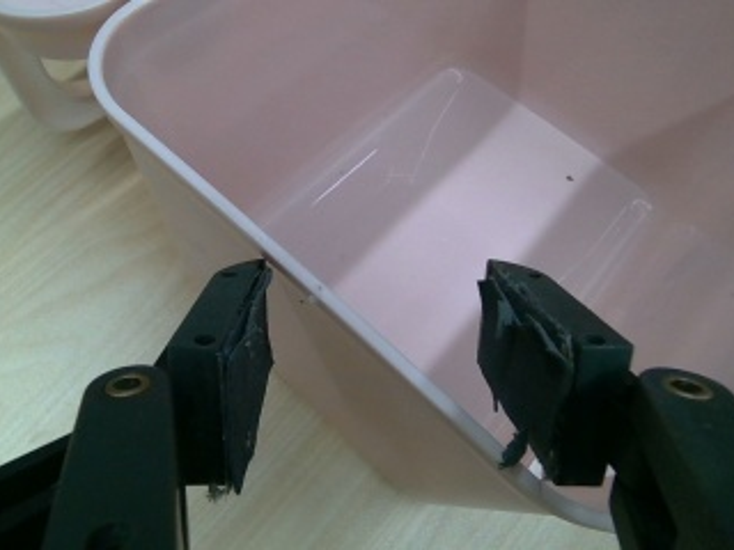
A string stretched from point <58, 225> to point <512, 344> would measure 22.1 cm.
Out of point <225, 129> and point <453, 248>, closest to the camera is point <225, 129>.
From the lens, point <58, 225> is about 22.5 cm away.
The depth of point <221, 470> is 7.1 cm.
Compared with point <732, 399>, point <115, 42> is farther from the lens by 4.9 cm.
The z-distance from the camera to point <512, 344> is 9.1 cm.
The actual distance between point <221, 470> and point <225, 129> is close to 14.2 cm.
